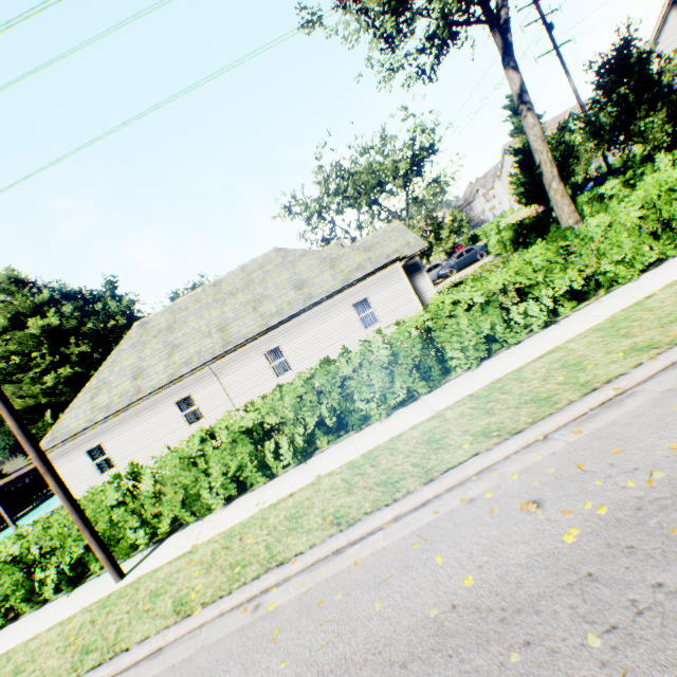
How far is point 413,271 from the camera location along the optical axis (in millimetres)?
17438

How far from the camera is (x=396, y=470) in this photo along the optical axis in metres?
5.51

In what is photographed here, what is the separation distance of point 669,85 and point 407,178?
80.1ft

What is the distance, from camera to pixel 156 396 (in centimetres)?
1672

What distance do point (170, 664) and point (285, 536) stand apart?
1929mm

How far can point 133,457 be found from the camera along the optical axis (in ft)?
55.4

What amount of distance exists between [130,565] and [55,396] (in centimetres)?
4275

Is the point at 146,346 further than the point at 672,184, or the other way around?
the point at 146,346

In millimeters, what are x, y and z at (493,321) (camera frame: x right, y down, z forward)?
(3575, -403, 7809)

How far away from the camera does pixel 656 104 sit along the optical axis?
15.3m

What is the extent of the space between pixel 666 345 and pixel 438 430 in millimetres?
3539

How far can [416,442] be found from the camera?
600cm

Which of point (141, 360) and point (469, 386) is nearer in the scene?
point (469, 386)

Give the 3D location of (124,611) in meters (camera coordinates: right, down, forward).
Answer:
(-3.63, 4.63, 5.73)

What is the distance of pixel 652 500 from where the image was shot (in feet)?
10.1

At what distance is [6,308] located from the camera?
1492 inches

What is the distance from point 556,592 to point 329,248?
30.3m

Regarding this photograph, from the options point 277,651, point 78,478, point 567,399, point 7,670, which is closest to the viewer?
point 277,651

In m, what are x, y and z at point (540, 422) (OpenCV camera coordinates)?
(2.83, 1.18, 4.76)

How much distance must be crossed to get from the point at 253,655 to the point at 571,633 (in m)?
3.23

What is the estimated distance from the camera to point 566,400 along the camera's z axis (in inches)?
194

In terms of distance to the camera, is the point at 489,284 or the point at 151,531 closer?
the point at 489,284

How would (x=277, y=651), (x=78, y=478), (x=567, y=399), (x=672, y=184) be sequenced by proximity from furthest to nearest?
(x=78, y=478)
(x=672, y=184)
(x=567, y=399)
(x=277, y=651)
